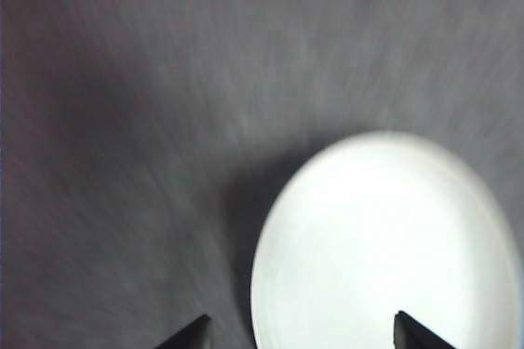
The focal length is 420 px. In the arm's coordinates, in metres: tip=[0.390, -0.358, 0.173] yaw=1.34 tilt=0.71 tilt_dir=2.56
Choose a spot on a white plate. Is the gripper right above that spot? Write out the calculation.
White plate: pixel (385, 227)
Where the gripper would land: (239, 341)
Error right in the picture ≈ 0.097 m
Error up in the picture ≈ 0.075 m
Picture right, in the arm's axes = (cos(yaw), sin(yaw)) = (cos(1.34), sin(1.34)) = (0.229, 0.973)
Picture up, in the arm's axes = (-sin(yaw), cos(yaw)) = (-0.973, 0.229)
Move = error right × picture right + error up × picture up = 0.097 × (0.229, 0.973) + 0.075 × (-0.973, 0.229) = (-0.051, 0.112) m
New position = tip + move = (0.390, -0.358) + (-0.051, 0.112) = (0.339, -0.246) m
Distance to move = √((-0.051)² + 0.112²) = 0.123 m
Lined up (within 0.02 m)? 0.123 ≥ 0.02, so no
